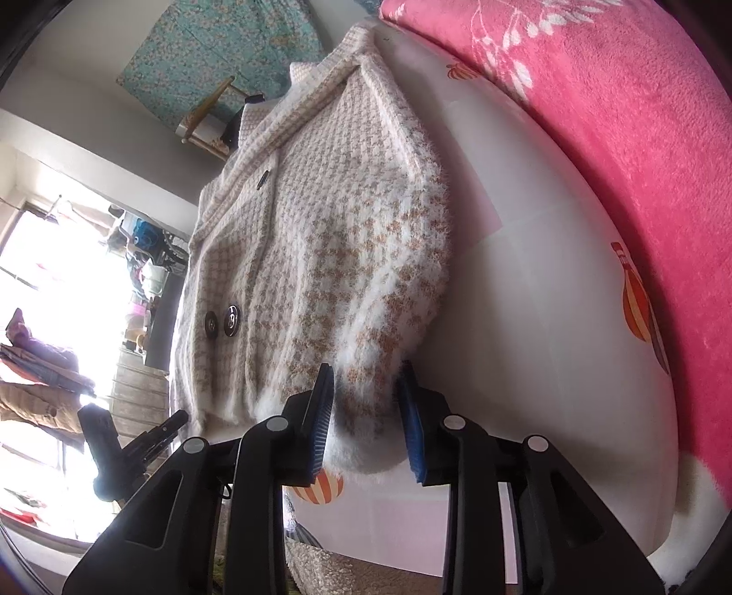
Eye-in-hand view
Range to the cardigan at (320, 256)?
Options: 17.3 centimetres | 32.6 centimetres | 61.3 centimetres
17.3 centimetres
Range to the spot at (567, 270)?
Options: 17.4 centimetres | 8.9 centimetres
8.9 centimetres
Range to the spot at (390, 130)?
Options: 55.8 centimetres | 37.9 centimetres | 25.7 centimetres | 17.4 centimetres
17.4 centimetres
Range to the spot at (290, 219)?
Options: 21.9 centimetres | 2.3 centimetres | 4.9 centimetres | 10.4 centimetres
21.9 centimetres
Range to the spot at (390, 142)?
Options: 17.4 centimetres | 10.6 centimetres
17.4 centimetres
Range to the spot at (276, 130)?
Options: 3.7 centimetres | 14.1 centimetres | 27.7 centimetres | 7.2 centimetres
27.7 centimetres
